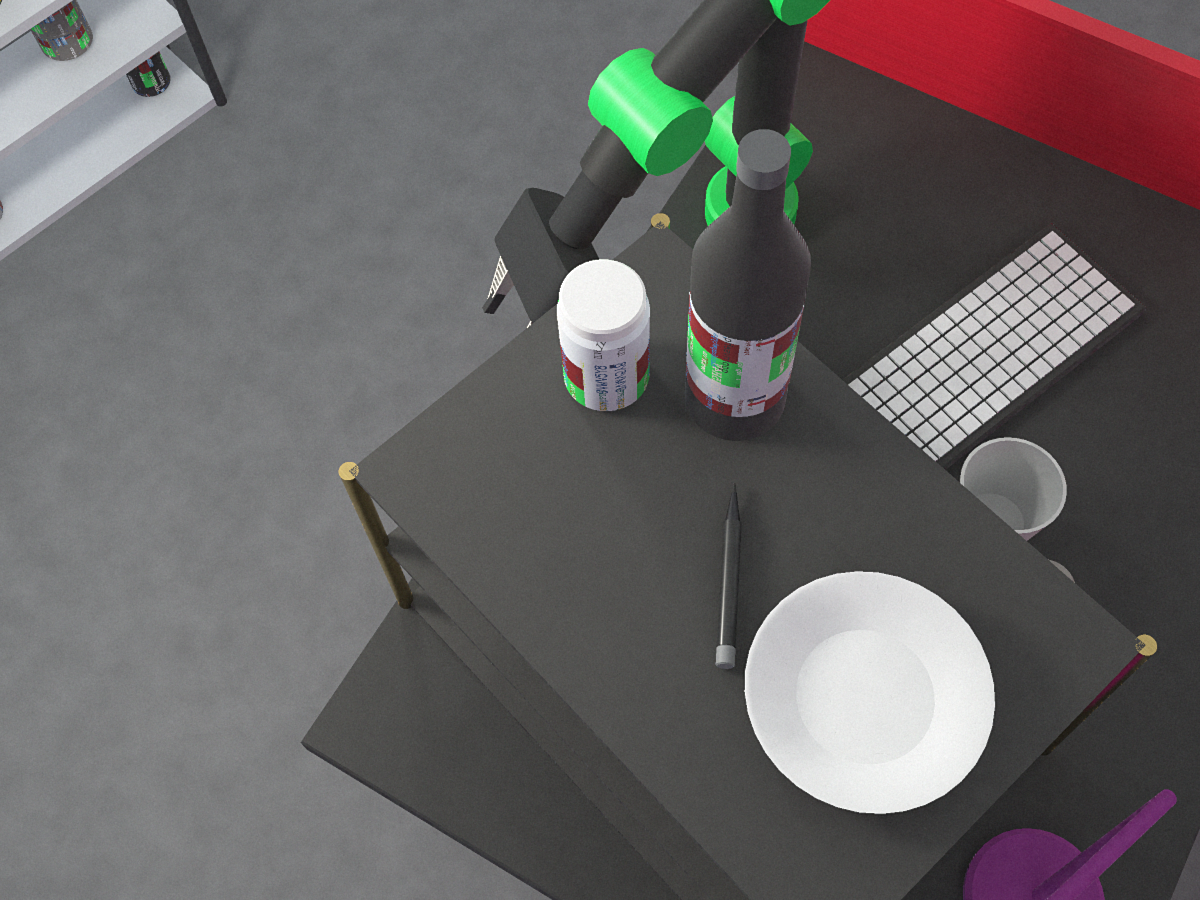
* **the bottle at (746, 299) depth:** 0.91 metres
* **the cup at (1016, 483) depth:** 1.34 metres
* **the jar at (604, 334) depth:** 0.99 metres
